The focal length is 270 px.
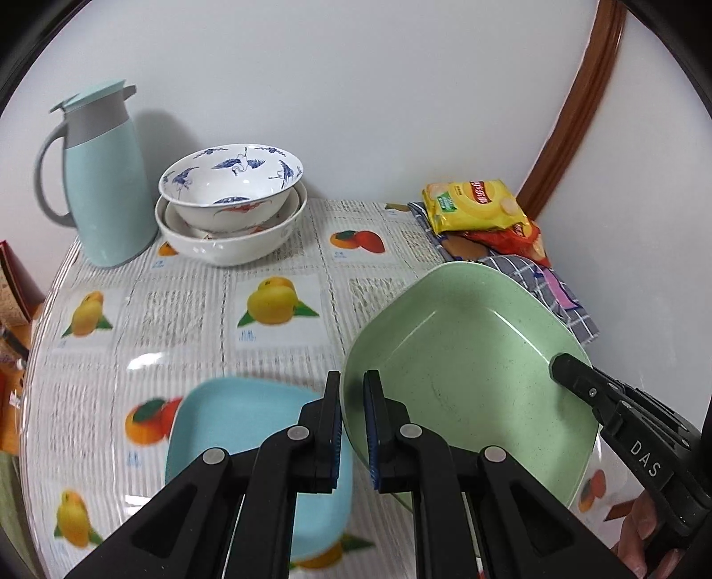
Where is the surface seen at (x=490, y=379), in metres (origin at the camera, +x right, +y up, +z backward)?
(0.081, -0.040, -0.142)

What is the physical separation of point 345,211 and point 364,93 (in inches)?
8.11

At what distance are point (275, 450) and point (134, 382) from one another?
9.13 inches

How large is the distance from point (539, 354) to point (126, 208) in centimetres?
43.5

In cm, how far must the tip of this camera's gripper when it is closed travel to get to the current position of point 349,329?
16.7

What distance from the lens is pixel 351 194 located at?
0.472 metres

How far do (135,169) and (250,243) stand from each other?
19.5 cm

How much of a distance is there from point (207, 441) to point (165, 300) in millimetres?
167

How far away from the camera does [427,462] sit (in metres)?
0.062

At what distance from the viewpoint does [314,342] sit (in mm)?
277

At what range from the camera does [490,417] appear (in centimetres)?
13.2

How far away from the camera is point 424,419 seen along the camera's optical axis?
0.127 m

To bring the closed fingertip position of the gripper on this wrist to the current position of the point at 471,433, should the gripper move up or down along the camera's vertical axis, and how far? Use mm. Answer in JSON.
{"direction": "down", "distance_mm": 32}

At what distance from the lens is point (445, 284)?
15.0 cm

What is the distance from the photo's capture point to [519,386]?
0.139m

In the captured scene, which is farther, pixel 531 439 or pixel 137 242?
pixel 137 242

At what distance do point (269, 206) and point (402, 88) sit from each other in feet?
0.992

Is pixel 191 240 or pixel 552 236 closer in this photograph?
pixel 191 240

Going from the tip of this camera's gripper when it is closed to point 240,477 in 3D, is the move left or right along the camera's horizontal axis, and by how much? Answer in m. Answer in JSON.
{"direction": "left", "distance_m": 0.030}

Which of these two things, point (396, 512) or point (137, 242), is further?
point (137, 242)

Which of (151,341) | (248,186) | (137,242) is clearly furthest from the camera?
(248,186)

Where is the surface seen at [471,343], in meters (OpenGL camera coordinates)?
(0.071, -0.019, -0.149)

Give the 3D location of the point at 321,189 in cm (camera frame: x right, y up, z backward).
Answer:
(-5.4, 21.2, -44.5)

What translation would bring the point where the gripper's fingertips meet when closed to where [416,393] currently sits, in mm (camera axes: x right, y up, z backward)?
(33, -8, -2)

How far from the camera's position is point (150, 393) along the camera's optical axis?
197mm

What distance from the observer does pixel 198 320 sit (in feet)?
0.839

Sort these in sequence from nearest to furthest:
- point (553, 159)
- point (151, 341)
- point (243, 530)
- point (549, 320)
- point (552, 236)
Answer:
point (243, 530)
point (549, 320)
point (151, 341)
point (553, 159)
point (552, 236)
